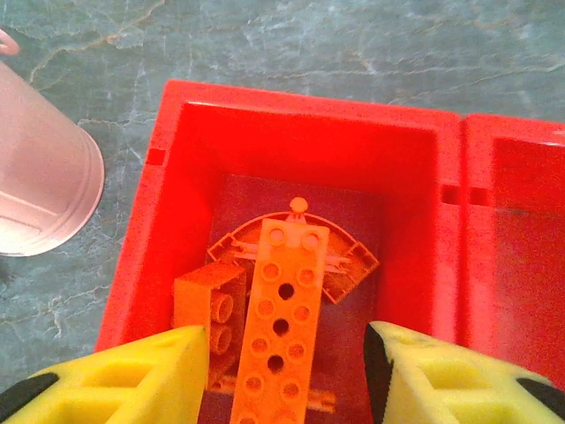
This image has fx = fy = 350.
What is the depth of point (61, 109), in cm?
23.0
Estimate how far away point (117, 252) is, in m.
0.204
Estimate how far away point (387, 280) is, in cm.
17.3
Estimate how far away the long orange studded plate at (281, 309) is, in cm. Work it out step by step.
Actual size: about 3.1 cm
Edges: (246, 320), (316, 330)
Apparent size = sqrt((316 - 246)^2 + (330 - 320)^2) = 71 px
Distance = focal length * actual size / apparent size = 350 * 3.1 / 71 = 15.3 cm
